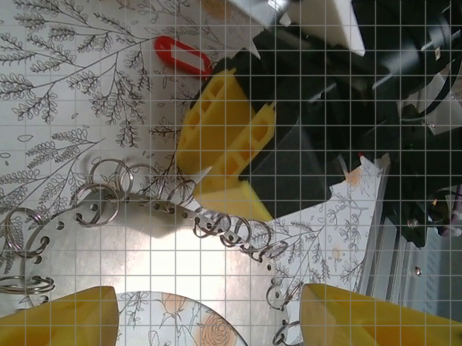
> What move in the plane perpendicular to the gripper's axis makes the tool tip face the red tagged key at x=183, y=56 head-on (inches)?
The move is 0.7 inches to the left and 1.5 inches up.
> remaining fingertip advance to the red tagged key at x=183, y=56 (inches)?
Approximately 7.5 inches.
